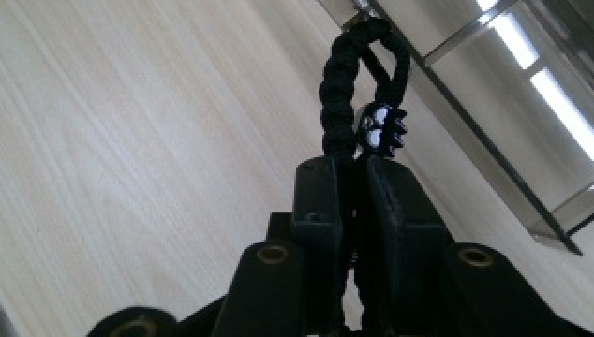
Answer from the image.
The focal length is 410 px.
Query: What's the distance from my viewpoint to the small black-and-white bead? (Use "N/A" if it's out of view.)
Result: ~9.7 centimetres
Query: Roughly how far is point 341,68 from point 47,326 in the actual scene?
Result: ~18.7 centimetres
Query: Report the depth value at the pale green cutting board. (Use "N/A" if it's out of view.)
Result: N/A
